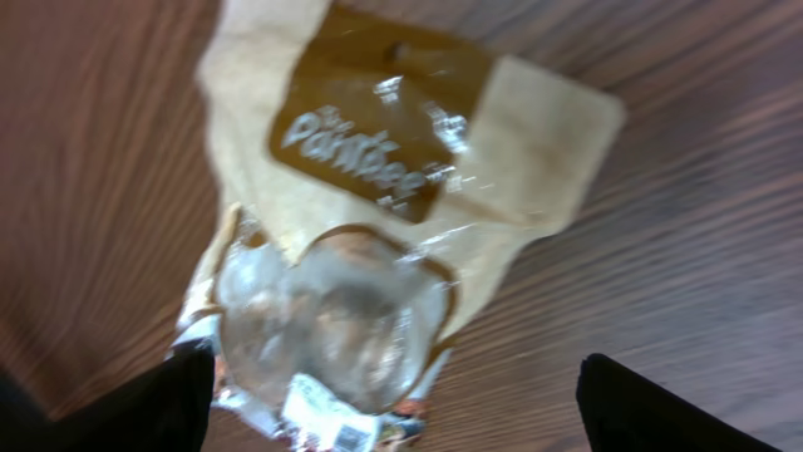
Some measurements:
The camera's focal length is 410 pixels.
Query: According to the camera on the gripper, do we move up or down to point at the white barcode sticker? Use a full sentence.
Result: In the camera picture, the vertical way to aim at the white barcode sticker is down.
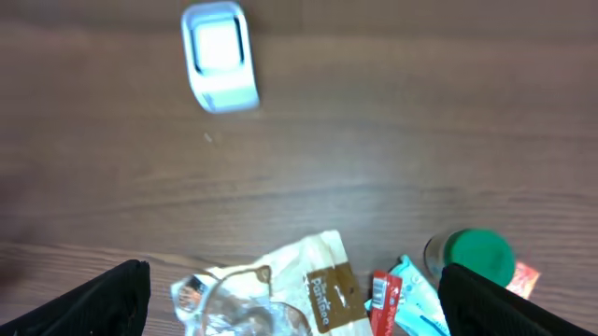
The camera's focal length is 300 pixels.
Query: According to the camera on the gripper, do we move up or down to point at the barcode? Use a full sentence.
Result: In the camera picture, the vertical way to aim at the barcode is down.
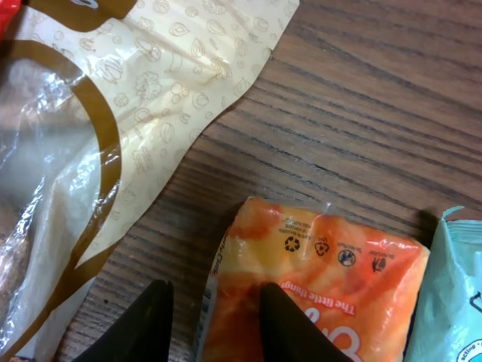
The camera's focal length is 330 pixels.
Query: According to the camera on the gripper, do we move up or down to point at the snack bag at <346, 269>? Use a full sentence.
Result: In the camera picture, the vertical way to aim at the snack bag at <346, 269> is up.
